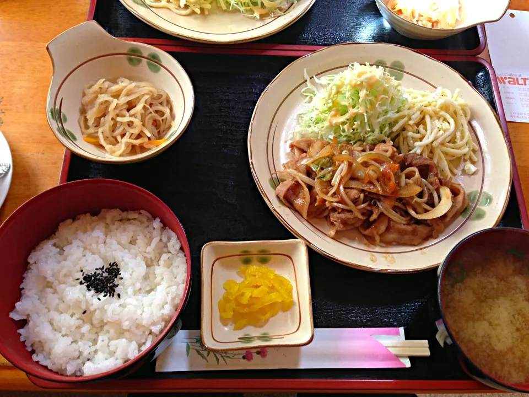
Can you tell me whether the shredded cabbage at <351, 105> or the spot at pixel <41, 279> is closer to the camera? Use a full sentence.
Weighing the shredded cabbage at <351, 105> against the spot at pixel <41, 279> for camera distance, the nearer is the spot at pixel <41, 279>.
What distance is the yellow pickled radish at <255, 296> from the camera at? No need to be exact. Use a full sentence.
The estimated depth of the yellow pickled radish at <255, 296> from the camera is 39 centimeters.
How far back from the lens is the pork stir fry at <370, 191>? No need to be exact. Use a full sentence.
Relative to the camera, the pork stir fry at <370, 191> sits at a depth of 44 centimeters.
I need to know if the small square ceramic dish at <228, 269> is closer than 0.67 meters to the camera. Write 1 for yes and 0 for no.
1
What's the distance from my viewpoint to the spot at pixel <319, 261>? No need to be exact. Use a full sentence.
From where the picture was taken, the spot at pixel <319, 261> is about 43 centimeters away.
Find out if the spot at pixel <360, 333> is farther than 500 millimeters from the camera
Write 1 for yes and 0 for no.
0
